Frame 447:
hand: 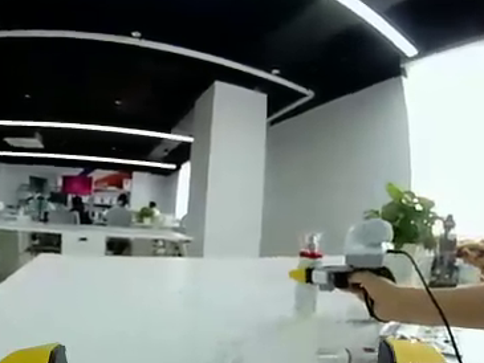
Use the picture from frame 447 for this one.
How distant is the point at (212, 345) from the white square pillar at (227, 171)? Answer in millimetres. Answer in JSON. {"value_mm": 2800}
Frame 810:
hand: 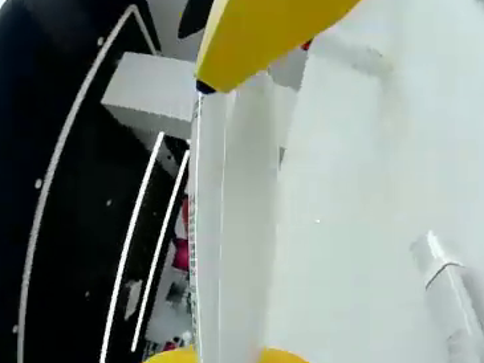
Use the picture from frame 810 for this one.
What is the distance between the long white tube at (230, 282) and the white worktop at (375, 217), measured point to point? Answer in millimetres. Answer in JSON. {"value_mm": 275}
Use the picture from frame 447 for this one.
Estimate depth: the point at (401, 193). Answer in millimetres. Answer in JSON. {"value_mm": 1078}
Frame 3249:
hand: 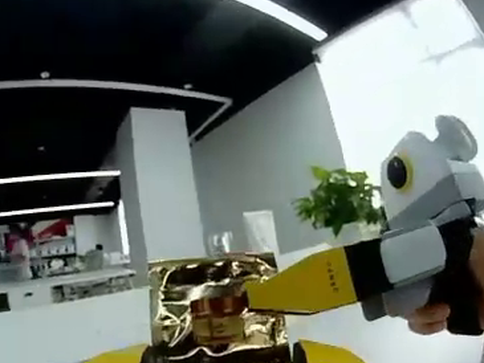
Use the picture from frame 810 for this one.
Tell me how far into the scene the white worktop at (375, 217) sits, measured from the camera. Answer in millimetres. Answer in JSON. {"value_mm": 296}
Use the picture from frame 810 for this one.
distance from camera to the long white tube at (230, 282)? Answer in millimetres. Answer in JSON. {"value_mm": 71}
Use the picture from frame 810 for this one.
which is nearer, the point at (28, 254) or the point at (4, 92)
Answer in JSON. {"value": "point at (4, 92)"}
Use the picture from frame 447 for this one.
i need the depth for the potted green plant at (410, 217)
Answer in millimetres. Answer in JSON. {"value_mm": 961}
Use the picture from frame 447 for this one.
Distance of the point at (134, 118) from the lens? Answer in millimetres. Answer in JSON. {"value_mm": 4428}
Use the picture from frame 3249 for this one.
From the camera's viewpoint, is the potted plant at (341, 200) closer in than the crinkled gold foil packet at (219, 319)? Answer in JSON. {"value": false}
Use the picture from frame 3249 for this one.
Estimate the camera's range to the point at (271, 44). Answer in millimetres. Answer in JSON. {"value_mm": 2704}
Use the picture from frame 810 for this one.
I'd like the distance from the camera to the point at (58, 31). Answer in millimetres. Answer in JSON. {"value_mm": 1839}
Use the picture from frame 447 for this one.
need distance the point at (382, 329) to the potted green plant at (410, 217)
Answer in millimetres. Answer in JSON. {"value_mm": 724}
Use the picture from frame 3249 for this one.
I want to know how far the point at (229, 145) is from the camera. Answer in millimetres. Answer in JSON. {"value_mm": 3798}
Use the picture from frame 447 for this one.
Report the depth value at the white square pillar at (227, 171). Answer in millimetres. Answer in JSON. {"value_mm": 3120}
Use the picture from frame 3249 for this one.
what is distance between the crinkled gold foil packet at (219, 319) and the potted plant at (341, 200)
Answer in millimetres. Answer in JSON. {"value_mm": 951}
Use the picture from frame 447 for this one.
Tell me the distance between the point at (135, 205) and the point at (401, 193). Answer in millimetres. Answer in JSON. {"value_mm": 4747}
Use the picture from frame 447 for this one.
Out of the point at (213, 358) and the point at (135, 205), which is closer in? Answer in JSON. {"value": "point at (213, 358)"}
